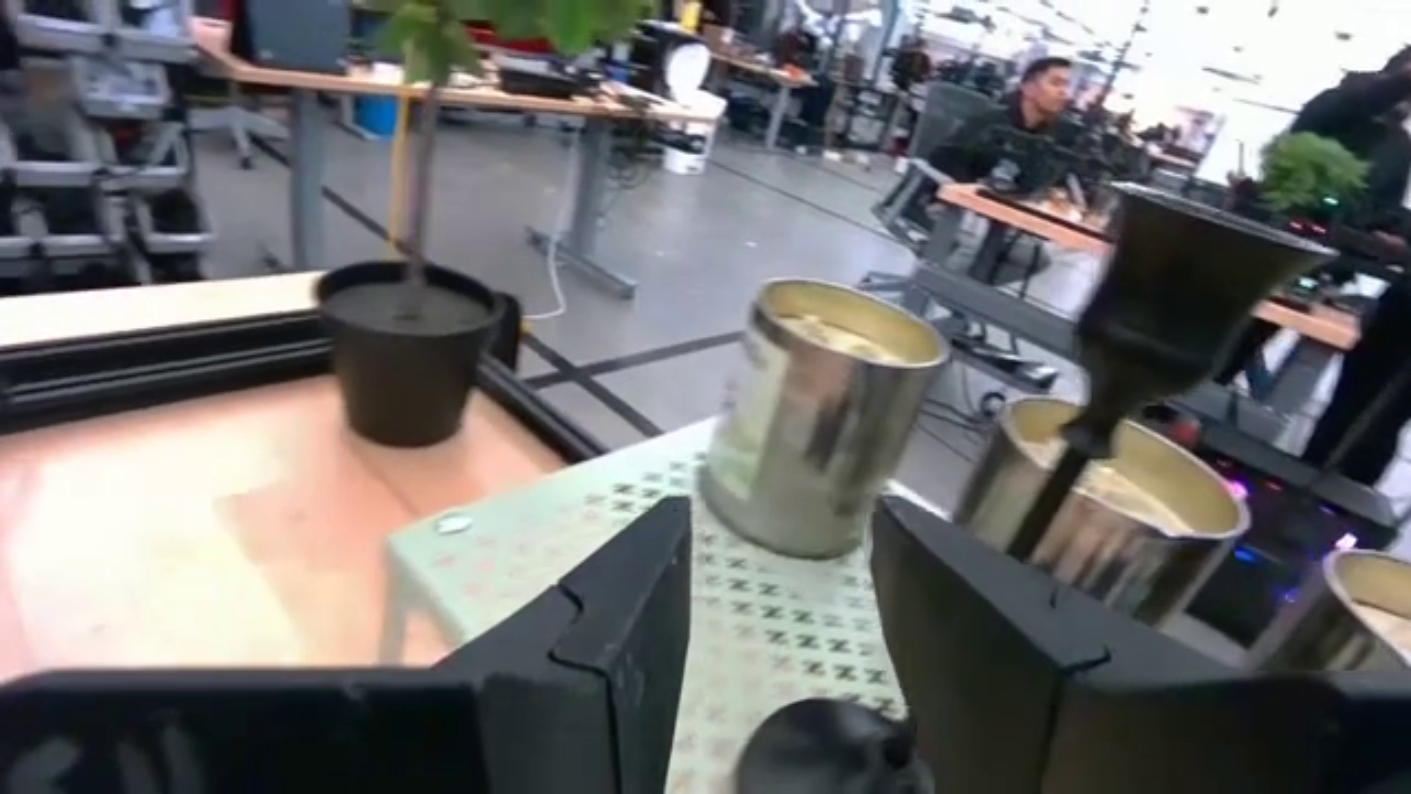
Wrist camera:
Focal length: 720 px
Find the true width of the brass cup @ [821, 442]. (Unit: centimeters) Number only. 6.9
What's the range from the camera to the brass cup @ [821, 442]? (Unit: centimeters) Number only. 25.3
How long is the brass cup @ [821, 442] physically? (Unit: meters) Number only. 0.110
